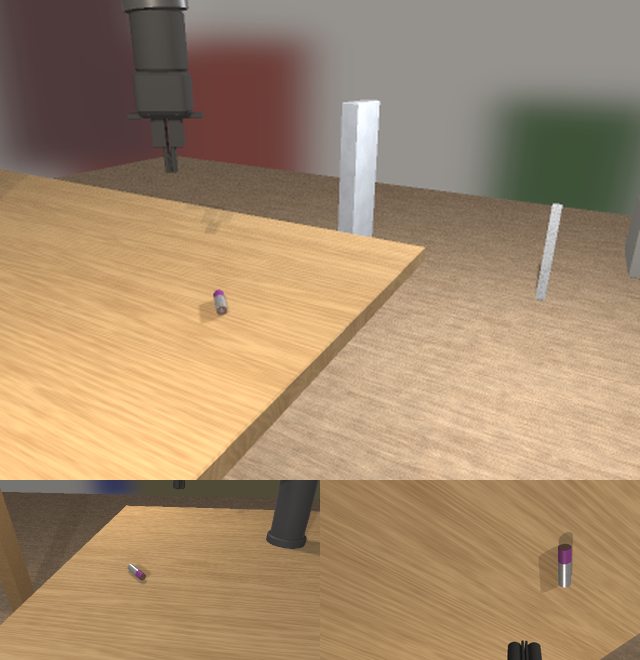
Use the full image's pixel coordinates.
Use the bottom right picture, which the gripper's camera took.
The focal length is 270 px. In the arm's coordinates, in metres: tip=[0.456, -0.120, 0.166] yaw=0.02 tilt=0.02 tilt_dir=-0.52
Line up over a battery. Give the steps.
Battery: at (564, 565)
Spot straight below the gripper: (513, 513)
Error right in the picture ≈ 0.057 m
Error up in the picture ≈ -0.052 m
Picture right, in the arm's axes = (cos(yaw), sin(yaw)) = (cos(0.02), sin(0.02)) = (1.000, 0.020)
Picture up, in the arm's axes = (-sin(yaw), cos(yaw)) = (-0.020, 1.000)
Move = error right * picture right + error up * picture up = 0.057 * (1.000, 0.020) + (-0.052) * (-0.020, 1.000) = (0.058, -0.051) m
New position = tip + move = (0.456, -0.120) + (0.058, -0.051) = (0.514, -0.171) m
Length of the move = sqrt(0.058^2 + (-0.051)^2) = 0.077 m
Lined up before moving (within 0.02 m)? 0.077 >= 0.02, so no
